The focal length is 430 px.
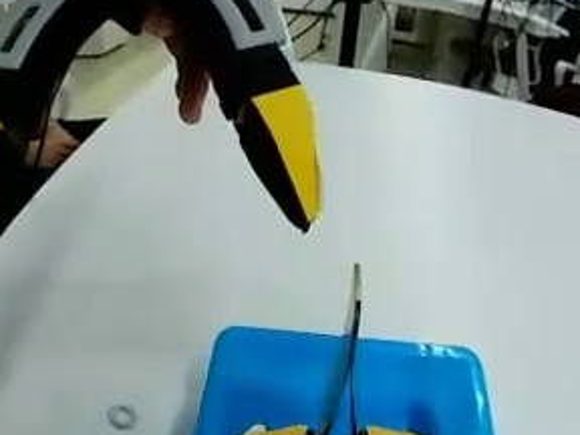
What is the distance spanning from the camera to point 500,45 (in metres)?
1.99

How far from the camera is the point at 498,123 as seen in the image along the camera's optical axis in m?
0.53

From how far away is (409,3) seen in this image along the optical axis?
1836 mm

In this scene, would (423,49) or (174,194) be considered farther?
(423,49)

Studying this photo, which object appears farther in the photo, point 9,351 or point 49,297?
point 49,297

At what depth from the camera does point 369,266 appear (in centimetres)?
29.8

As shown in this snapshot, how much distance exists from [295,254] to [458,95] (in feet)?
1.44

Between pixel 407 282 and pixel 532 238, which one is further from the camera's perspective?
pixel 532 238

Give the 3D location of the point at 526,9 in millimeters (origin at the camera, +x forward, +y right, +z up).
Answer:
(1671, 1121, 1051)

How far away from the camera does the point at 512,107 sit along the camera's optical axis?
588 mm

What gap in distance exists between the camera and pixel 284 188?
0.456 ft

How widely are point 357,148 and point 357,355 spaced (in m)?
0.29

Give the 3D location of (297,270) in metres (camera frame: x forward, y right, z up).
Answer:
(0.292, 0.005, -0.037)

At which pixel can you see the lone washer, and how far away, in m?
[121,417], 0.197 m

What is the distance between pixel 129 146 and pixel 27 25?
0.964 feet

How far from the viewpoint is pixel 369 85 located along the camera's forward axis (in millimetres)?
585

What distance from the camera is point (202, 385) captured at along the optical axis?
218mm

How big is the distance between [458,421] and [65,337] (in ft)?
0.75
